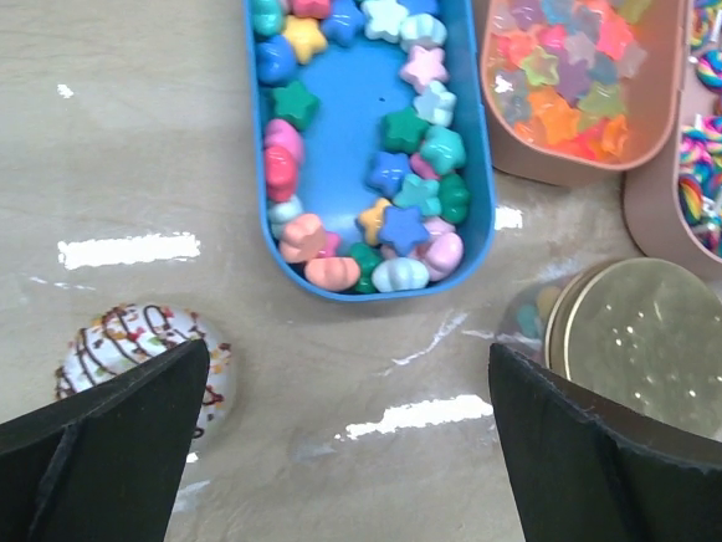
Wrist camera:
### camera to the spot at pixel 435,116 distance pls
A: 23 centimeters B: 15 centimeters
A

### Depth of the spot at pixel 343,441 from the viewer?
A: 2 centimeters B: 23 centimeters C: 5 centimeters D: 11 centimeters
B

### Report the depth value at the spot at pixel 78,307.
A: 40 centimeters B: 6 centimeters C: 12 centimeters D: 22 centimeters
D

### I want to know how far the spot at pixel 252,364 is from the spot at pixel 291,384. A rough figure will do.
2 centimeters.

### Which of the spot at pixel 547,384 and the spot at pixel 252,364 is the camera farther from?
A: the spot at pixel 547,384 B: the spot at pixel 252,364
B

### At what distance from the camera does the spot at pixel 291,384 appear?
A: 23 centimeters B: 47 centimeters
A

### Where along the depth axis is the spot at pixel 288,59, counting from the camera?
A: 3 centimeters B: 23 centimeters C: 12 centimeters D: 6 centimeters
B

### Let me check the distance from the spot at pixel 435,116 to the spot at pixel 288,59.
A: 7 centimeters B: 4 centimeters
A

